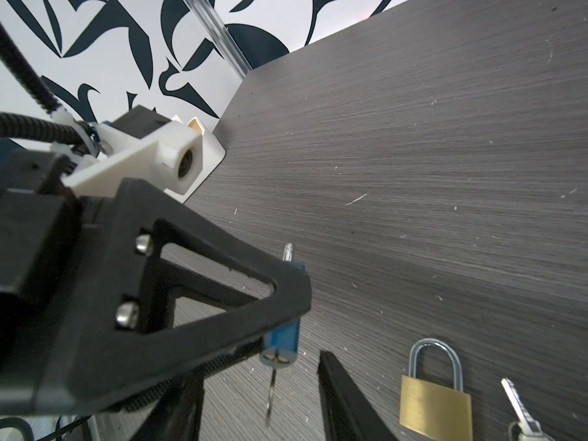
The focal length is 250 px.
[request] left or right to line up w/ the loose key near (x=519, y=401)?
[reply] Right
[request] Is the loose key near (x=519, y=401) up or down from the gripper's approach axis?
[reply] Down
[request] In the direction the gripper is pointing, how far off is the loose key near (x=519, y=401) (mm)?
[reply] 15 mm
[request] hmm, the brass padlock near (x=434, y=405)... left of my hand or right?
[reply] Right
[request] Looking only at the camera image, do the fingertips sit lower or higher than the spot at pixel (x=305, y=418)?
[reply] Higher
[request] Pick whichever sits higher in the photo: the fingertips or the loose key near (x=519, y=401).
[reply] The fingertips
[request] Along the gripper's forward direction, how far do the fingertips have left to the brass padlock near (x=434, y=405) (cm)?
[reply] 2 cm
